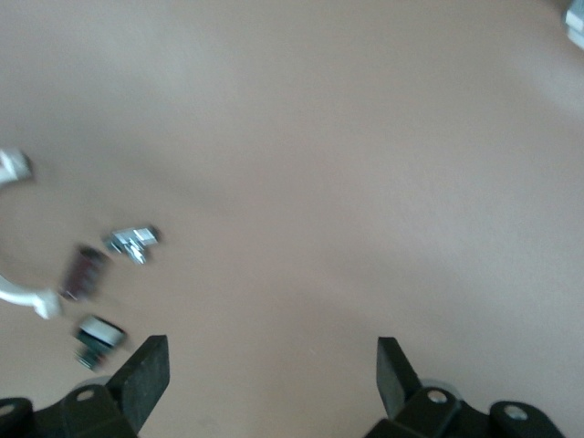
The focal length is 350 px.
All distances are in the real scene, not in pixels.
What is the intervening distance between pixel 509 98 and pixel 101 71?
0.474 meters

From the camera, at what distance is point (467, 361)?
1.504 feet

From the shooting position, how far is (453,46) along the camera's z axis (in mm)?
398

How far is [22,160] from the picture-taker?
1.374 ft

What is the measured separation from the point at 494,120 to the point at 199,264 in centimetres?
39.2

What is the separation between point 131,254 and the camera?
422 mm

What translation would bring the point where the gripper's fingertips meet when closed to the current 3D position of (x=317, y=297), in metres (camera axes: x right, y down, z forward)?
(0.038, 0.031, 0.282)

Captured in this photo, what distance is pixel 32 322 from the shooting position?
0.454 m

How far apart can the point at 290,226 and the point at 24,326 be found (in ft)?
1.214

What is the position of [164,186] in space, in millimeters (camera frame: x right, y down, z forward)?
(-157, -44, 426)

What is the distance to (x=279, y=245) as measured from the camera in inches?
17.16

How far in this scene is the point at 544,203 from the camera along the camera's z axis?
1.396ft

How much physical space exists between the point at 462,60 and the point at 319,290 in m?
0.317

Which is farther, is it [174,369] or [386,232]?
[174,369]

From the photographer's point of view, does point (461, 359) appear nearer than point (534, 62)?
No

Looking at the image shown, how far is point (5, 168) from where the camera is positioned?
1.314 ft

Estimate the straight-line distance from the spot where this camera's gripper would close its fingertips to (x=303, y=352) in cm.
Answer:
31.3

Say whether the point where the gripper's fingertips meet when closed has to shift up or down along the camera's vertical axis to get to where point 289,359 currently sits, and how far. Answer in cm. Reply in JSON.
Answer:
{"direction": "down", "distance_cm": 11.5}

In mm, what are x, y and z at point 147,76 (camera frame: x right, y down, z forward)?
(-171, -170, 406)

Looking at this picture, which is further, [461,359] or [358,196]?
[461,359]

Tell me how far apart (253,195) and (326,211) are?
9.0cm

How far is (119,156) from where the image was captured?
421mm

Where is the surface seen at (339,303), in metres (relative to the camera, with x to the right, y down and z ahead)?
(0.057, 0.102, 0.447)

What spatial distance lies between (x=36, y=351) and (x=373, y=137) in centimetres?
51.1

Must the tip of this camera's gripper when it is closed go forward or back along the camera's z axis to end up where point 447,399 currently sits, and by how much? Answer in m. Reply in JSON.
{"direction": "back", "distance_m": 0.062}
